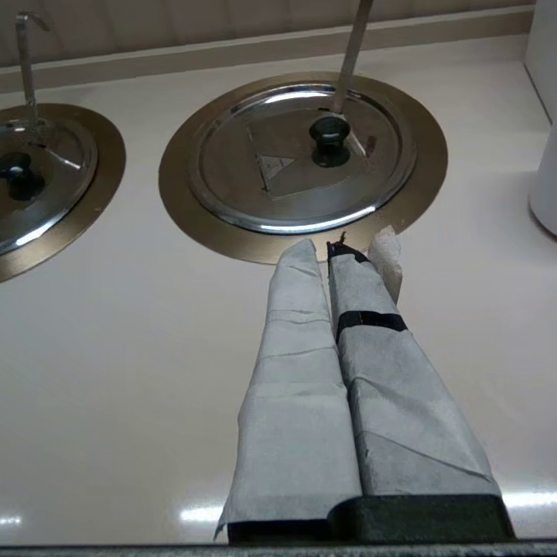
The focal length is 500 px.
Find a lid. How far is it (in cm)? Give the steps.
Pixel: (269, 180)
Edge pixels: (189, 178), (411, 137)
Apparent size = sqrt((411 - 189)**2 + (178 - 137)**2) = 226 px
True size ~ 22.9 cm
Depth = focal length * true size / apparent size = 500 * 22.9 / 226 = 50.7 cm
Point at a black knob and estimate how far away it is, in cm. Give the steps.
Pixel: (11, 169)
Edge pixels: (4, 155), (34, 195)
Apparent size = sqrt((34 - 4)**2 + (195 - 155)**2) = 50 px
True size ~ 5.1 cm
Depth = focal length * true size / apparent size = 500 * 5.1 / 50 = 51.0 cm
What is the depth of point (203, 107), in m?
0.58
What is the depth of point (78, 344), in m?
0.39
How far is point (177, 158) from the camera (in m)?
0.53
